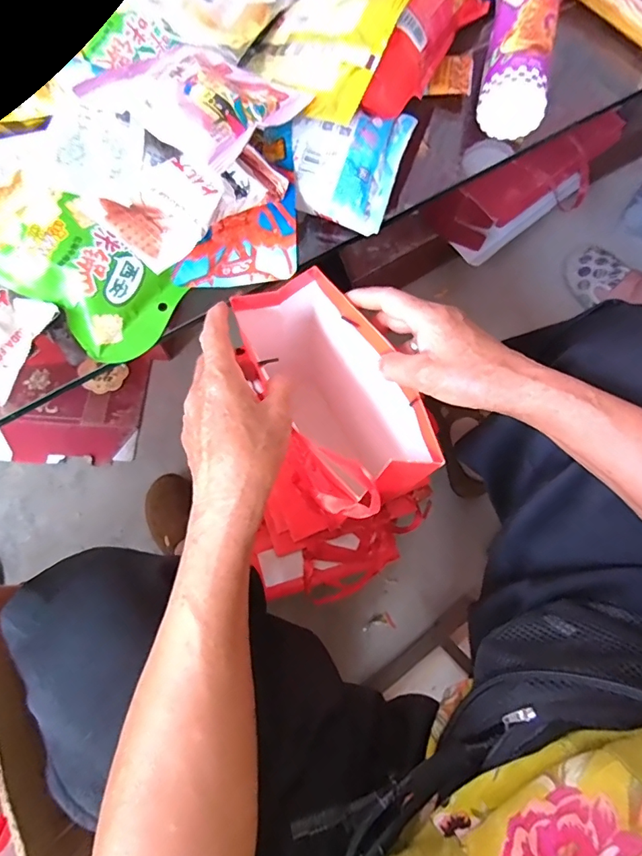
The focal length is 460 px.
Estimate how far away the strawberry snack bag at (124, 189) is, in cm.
33.2
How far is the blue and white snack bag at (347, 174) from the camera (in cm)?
38.6
